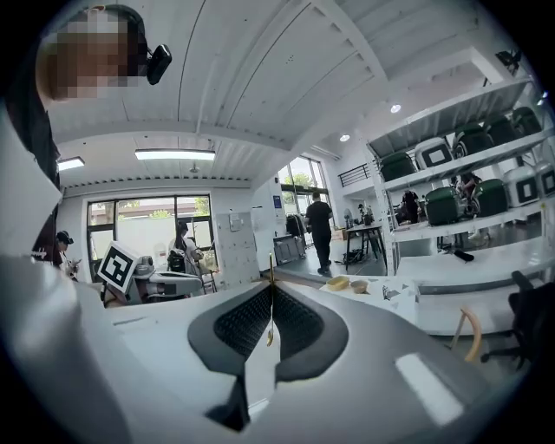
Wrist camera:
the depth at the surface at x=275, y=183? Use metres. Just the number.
4.464
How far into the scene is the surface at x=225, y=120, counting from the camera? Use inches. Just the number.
60.0
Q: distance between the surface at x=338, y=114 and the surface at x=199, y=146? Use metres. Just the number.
2.272
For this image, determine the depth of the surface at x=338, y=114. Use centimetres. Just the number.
148.3
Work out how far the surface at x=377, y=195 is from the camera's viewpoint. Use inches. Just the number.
35.5
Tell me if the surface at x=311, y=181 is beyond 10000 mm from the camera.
nope
